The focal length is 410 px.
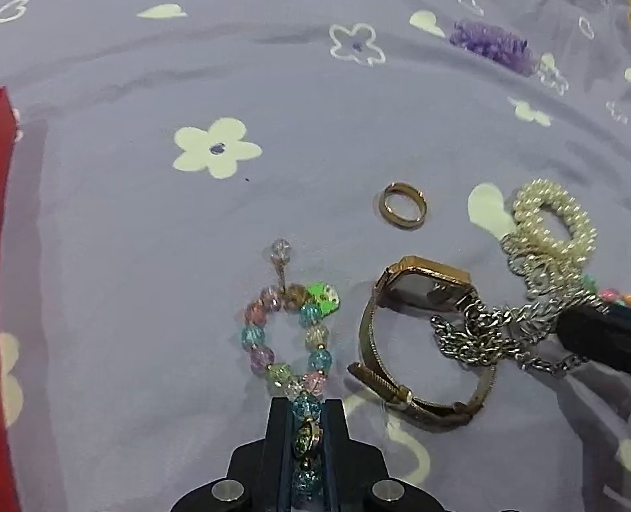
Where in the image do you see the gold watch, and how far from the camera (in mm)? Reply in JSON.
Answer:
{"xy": [417, 336], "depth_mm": 153}

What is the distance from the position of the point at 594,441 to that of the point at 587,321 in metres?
0.055

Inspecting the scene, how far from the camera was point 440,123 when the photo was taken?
236 mm

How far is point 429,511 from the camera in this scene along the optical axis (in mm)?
66

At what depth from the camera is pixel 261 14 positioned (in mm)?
264

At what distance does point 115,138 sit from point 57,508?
0.167m

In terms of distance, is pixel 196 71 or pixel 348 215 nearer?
pixel 348 215

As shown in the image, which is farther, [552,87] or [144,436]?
[552,87]

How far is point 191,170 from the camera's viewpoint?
17.9 centimetres

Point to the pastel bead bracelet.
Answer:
(287, 336)

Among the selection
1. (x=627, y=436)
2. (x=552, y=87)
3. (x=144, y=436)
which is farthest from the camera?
(x=552, y=87)

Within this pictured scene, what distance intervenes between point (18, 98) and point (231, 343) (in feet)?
0.691

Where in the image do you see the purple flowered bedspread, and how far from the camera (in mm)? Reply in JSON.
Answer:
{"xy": [125, 38], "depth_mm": 224}

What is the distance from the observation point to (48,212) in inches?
6.03

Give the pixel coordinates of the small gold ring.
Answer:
[403,207]

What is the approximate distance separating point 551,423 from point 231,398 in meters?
0.126

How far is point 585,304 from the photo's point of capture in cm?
13.7

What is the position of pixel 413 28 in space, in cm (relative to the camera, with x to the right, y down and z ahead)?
(8.9, -21.1, 32.7)

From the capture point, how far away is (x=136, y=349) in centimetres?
12.8

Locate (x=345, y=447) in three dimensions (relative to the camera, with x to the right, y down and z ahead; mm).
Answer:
(8, 46, 92)

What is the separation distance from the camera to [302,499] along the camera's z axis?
106 mm
